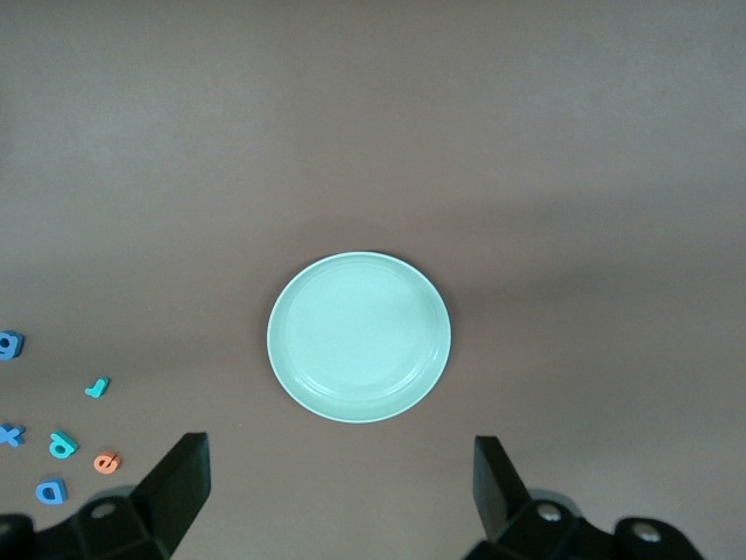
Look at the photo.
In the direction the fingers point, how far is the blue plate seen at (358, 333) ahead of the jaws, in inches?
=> Something like 13.4 in.
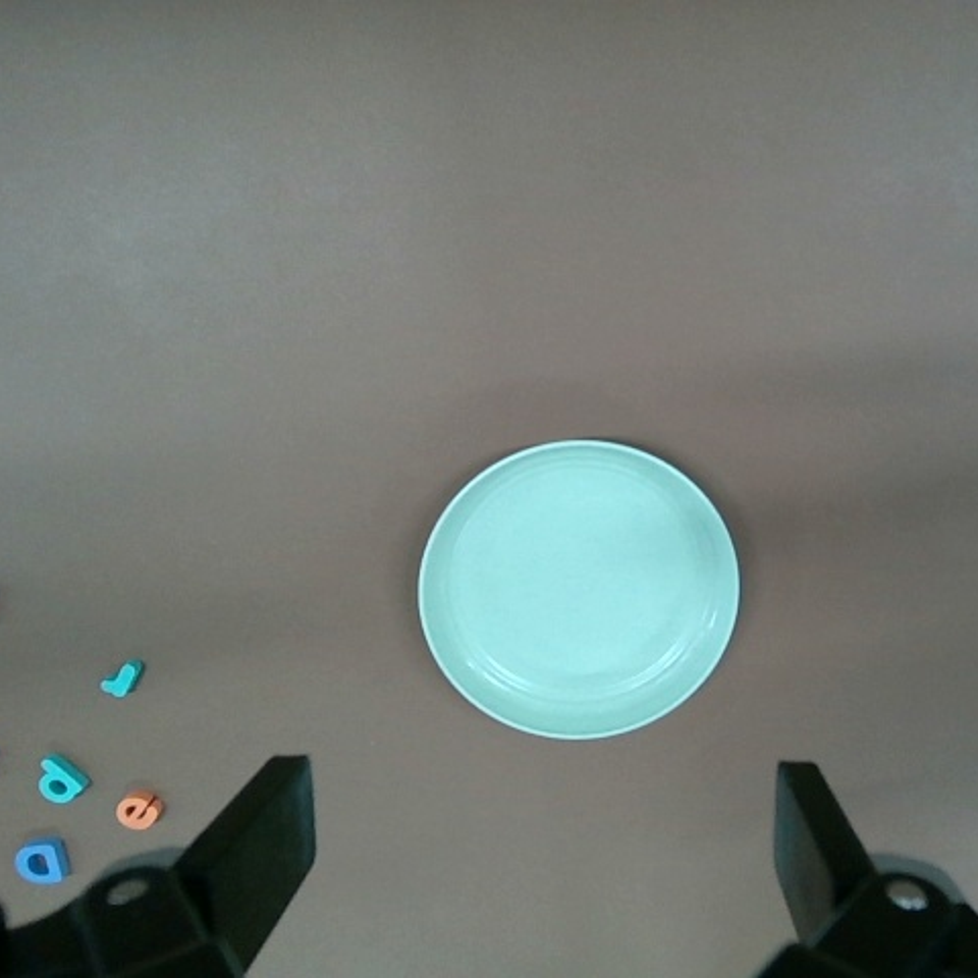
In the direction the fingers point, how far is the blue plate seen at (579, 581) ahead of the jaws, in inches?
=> Something like 13.4 in.
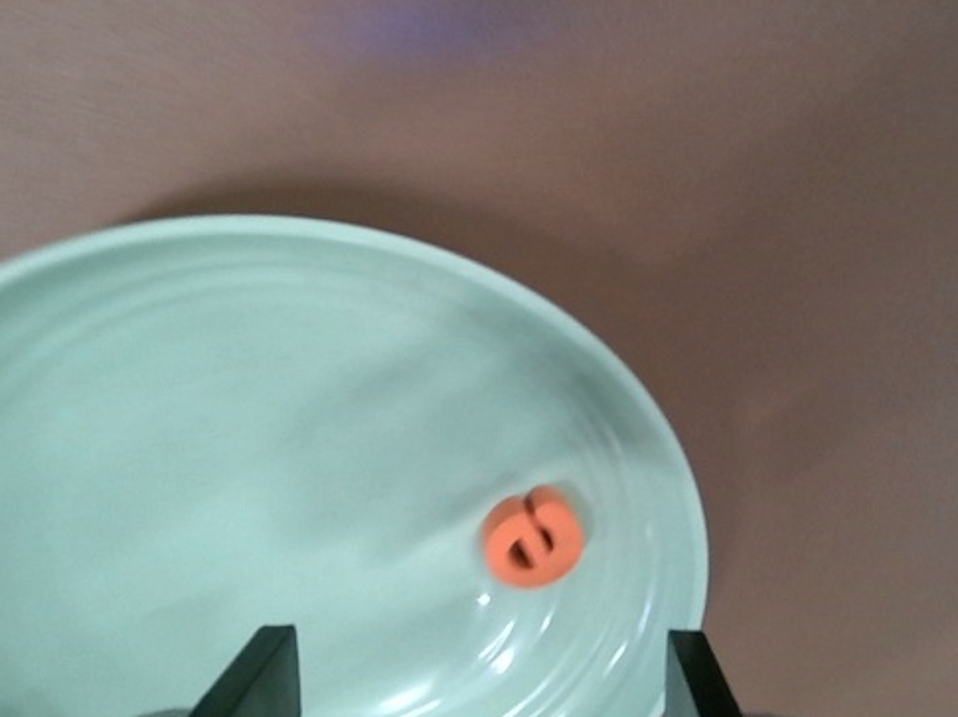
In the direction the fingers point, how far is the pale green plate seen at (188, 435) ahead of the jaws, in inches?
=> Something like 0.6 in.
